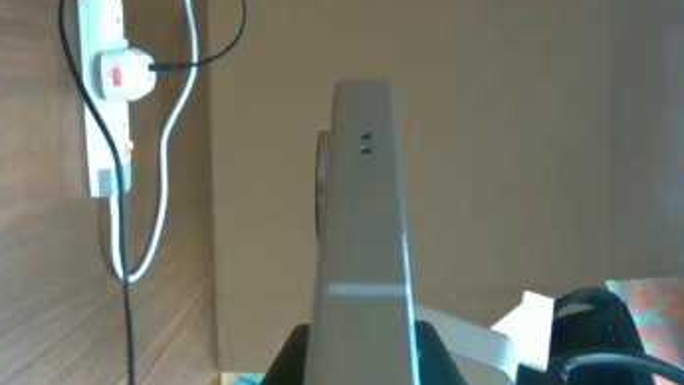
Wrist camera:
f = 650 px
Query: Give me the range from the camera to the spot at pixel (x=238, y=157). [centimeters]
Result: Somewhere near 106.1 cm.
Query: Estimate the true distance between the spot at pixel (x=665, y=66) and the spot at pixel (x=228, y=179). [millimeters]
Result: Close to 714 mm.
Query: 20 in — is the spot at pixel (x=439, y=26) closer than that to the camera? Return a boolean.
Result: false
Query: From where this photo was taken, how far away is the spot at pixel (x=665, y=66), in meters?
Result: The depth is 0.957 m.
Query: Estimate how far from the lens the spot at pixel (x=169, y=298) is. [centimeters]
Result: Looks like 88.9 cm.
